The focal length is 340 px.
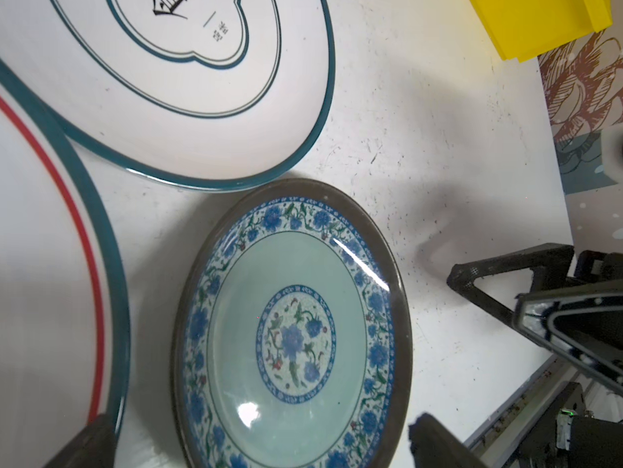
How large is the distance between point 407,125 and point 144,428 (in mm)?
267

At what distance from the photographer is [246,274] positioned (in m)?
0.153

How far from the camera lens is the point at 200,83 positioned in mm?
151

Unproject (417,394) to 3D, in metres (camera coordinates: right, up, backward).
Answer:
(0.070, -0.103, -0.245)

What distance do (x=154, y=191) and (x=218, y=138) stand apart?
3.7 cm

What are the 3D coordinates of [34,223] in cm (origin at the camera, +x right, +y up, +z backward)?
(-8.7, 0.3, -9.4)

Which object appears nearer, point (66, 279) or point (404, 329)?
point (66, 279)

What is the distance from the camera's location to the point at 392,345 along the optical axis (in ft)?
0.701

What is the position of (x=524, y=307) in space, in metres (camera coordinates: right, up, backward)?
(0.101, -0.034, -0.181)

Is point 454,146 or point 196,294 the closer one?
point 196,294

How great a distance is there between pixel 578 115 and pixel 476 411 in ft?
1.838

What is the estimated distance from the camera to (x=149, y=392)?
0.390 ft

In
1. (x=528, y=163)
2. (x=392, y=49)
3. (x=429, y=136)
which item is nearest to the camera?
(x=392, y=49)

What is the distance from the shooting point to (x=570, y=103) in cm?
64.9

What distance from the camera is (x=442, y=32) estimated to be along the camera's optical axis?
1.199 feet

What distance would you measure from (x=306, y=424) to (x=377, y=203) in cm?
14.1

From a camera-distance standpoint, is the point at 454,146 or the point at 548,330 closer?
the point at 548,330

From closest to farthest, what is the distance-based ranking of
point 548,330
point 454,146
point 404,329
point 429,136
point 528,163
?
1. point 548,330
2. point 404,329
3. point 429,136
4. point 454,146
5. point 528,163

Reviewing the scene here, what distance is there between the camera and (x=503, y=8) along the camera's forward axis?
0.431 metres

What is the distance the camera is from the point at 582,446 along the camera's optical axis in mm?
376

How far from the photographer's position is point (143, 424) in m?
0.116

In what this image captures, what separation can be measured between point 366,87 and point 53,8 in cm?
19.7

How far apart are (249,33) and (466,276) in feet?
0.652
